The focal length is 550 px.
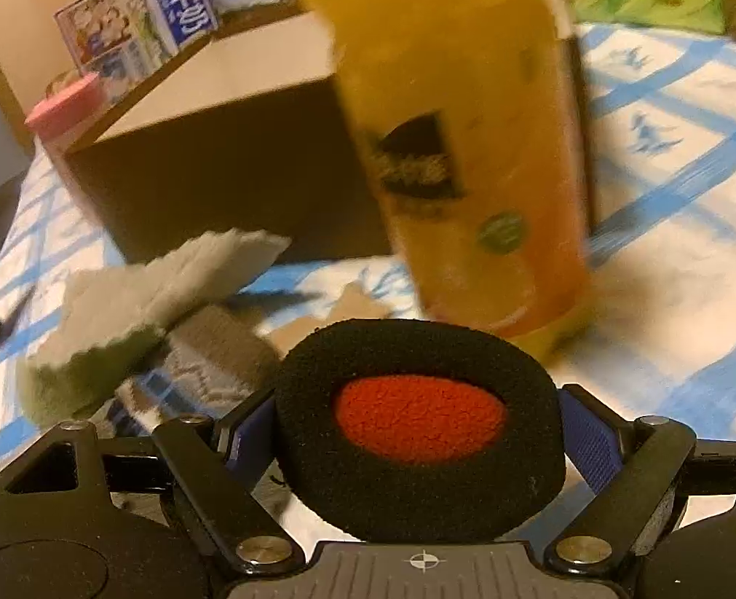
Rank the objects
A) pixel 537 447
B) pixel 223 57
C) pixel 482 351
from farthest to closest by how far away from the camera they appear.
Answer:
pixel 223 57 → pixel 482 351 → pixel 537 447

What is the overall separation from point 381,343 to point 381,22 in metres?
0.098

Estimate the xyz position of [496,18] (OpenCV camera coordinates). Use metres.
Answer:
(0.038, -0.086, 0.147)

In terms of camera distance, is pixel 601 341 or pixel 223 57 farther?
pixel 223 57

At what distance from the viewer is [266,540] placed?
0.068m

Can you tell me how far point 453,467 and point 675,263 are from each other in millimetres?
201

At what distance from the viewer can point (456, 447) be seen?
12.5cm

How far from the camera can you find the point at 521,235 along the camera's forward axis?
0.195 meters

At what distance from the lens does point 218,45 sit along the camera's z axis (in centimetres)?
50.1

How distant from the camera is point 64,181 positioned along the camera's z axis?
49.3 cm

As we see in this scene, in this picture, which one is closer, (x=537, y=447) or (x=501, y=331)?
(x=537, y=447)

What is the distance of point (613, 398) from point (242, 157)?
231 millimetres

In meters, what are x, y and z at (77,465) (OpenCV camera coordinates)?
(-0.050, 0.029, 0.081)

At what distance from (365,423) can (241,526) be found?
63 millimetres

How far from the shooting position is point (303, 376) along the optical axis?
0.143 m

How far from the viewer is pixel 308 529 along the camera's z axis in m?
0.210

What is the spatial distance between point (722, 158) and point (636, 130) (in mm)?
72

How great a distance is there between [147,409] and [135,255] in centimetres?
16.3

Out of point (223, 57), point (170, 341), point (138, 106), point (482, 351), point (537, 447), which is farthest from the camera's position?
point (223, 57)

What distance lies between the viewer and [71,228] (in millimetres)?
536

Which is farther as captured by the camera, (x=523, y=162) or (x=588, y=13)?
(x=588, y=13)

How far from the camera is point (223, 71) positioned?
51.6cm

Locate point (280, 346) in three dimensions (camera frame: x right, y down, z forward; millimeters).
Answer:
(-45, 24, 276)
